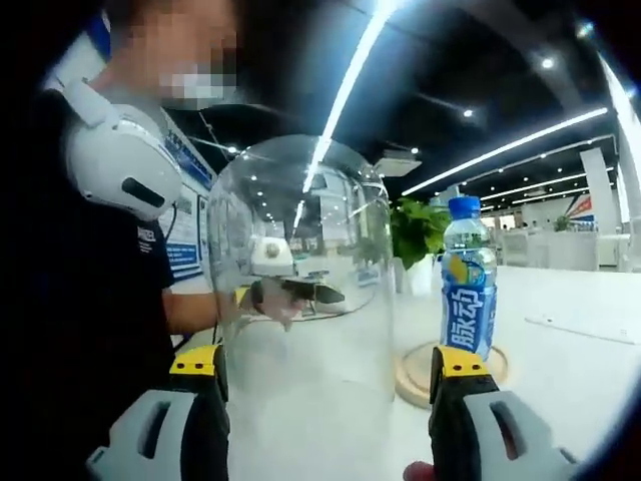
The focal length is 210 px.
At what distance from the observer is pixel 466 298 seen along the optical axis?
183 mm

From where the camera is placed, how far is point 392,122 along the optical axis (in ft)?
9.147

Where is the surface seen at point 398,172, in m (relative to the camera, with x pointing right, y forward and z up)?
(1.474, 4.174, 1.573)

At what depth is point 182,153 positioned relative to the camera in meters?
2.074

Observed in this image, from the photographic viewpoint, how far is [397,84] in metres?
1.981

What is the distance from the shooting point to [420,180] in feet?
14.838

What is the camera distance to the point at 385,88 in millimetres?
2088

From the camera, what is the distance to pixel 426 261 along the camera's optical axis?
0.639 m

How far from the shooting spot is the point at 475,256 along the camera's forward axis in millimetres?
178

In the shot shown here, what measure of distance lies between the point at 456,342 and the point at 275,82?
282.8cm

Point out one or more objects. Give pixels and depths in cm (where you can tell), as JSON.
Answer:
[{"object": "white table", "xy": [571, 361]}, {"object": "bottle", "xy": [469, 291], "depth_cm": 18.0}, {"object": "cover", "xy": [300, 271]}]

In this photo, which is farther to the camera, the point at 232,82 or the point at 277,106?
the point at 277,106

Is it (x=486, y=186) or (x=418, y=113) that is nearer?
(x=418, y=113)

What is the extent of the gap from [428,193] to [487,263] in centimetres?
539.4

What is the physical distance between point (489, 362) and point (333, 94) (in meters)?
2.900

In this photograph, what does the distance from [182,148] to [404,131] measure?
10.873 feet

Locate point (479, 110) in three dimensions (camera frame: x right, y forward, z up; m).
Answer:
(2.209, 2.039, 2.000)
